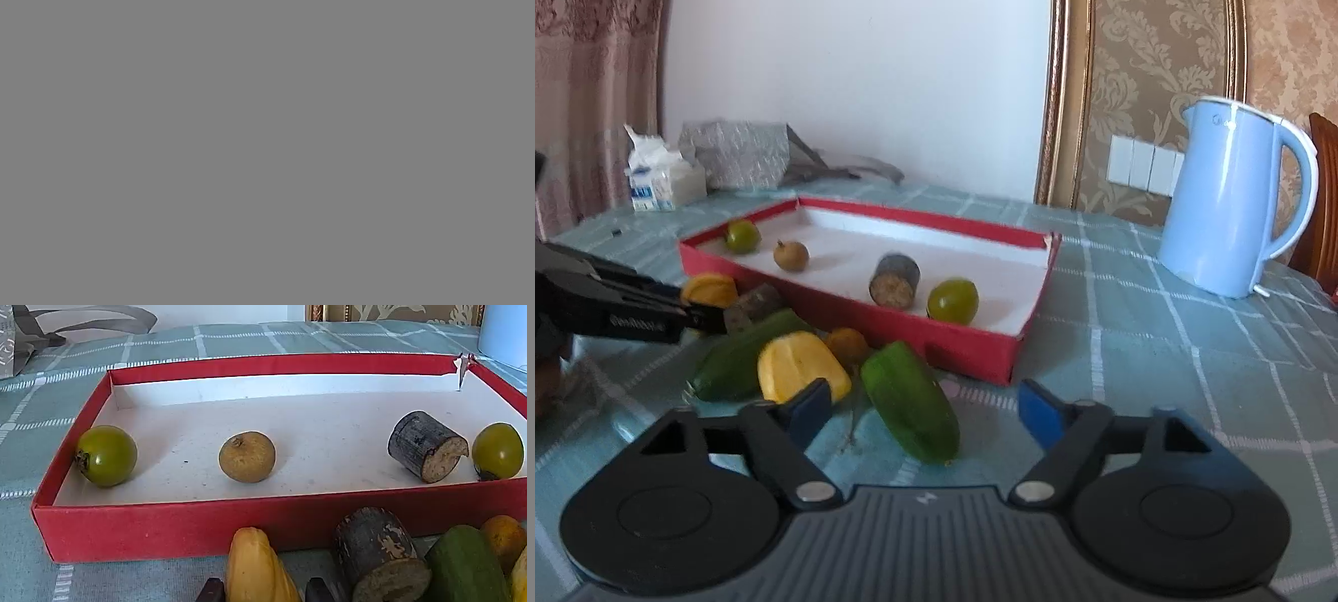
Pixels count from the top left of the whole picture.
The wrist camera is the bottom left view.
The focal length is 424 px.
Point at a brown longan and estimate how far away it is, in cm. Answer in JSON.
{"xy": [247, 457], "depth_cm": 22.1}
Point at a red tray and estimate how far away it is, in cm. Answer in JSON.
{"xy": [314, 519], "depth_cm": 18.1}
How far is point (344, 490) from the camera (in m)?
0.234
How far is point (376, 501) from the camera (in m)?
0.178
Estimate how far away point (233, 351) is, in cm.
46.3
